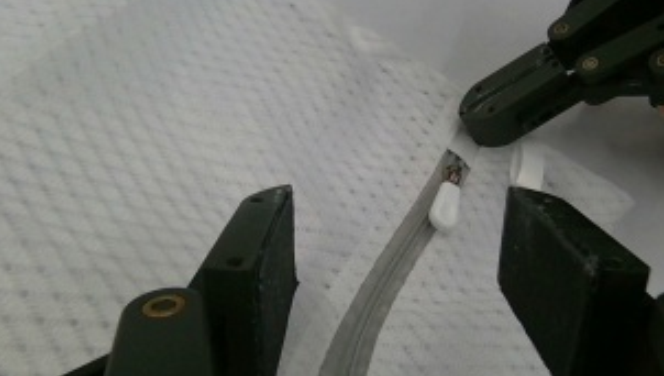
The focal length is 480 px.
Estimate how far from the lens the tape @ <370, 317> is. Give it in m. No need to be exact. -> Roughly 0.15 m.
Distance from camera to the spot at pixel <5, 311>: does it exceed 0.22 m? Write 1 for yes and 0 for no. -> 0
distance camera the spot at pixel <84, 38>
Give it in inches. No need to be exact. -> Roughly 7 in.
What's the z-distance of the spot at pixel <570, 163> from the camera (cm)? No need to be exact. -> Roughly 21 cm.
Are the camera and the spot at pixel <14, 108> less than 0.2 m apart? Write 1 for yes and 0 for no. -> 1
